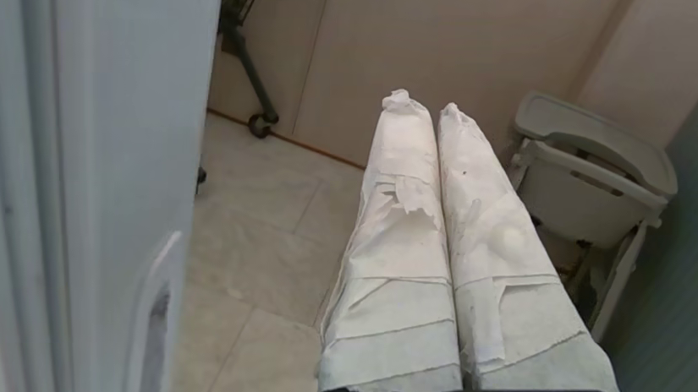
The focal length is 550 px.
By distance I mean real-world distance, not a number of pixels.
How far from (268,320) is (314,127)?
77.0 cm

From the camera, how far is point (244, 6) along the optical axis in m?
1.794

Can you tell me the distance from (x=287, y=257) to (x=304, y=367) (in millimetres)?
383

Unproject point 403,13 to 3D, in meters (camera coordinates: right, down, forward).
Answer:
(0.176, -0.579, 1.690)

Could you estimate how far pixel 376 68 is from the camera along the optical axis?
6.032 ft

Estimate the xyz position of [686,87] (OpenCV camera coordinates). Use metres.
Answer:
(0.996, -0.319, 1.525)

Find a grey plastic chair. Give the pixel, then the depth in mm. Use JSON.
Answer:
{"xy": [587, 177], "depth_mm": 1290}

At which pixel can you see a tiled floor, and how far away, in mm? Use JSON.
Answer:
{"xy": [250, 253], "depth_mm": 1767}

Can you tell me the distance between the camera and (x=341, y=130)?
2.043m

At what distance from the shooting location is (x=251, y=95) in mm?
2074

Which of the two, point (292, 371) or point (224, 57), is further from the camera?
point (224, 57)

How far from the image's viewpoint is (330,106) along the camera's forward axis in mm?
1995

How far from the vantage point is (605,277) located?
1430 millimetres

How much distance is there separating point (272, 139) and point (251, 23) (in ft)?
1.564

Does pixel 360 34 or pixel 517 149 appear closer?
pixel 517 149

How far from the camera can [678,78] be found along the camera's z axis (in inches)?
59.79

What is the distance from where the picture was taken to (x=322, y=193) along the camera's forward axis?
205.9 cm

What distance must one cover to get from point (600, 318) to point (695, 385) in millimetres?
267
